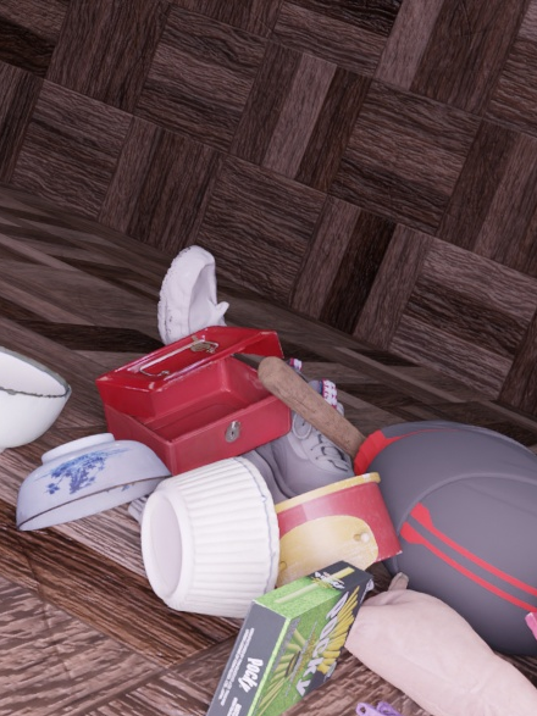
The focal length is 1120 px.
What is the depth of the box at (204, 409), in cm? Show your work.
Opposite edges: (103, 410), (282, 356)
Actual size ≈ 18.6 cm
Size in the image = √((282 − 103)² + (410 − 356)²) = 187 px
Distance = focal length × actual size ÷ size in the image = 1120 × 18.6 ÷ 187 = 111.4 cm
